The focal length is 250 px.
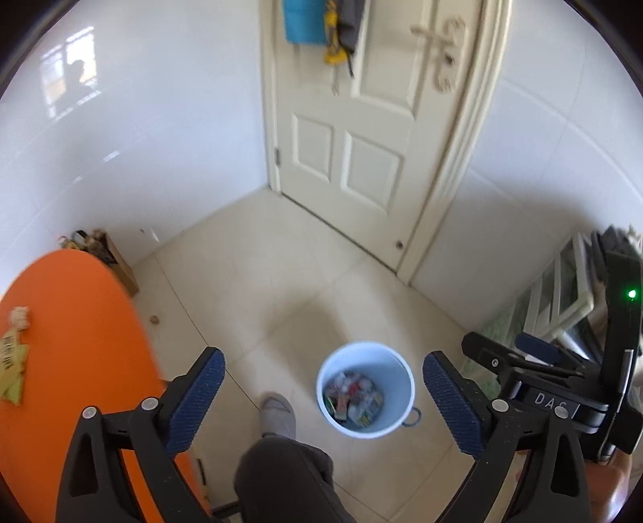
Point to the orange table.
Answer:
(72, 342)

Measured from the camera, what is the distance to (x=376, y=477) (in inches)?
23.95

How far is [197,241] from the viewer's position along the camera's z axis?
3.645 feet

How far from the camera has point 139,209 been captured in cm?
85.0

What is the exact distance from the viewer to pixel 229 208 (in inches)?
49.27

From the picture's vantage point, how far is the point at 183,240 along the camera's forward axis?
43.70 inches

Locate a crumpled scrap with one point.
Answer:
(19, 316)

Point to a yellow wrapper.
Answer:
(11, 371)

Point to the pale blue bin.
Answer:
(408, 374)

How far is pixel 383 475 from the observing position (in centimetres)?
61.2

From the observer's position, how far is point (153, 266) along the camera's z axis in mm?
1011
